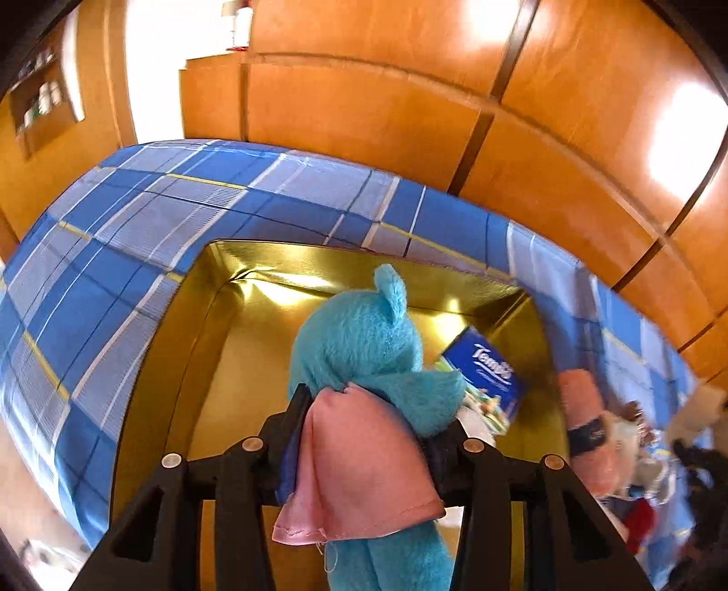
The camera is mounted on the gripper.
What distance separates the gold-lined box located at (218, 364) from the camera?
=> ~18.6 cm
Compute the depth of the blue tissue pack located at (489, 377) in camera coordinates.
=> ~18.2 cm
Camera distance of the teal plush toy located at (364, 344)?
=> ~11.2 cm
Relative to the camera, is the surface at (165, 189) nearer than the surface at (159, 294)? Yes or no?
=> No
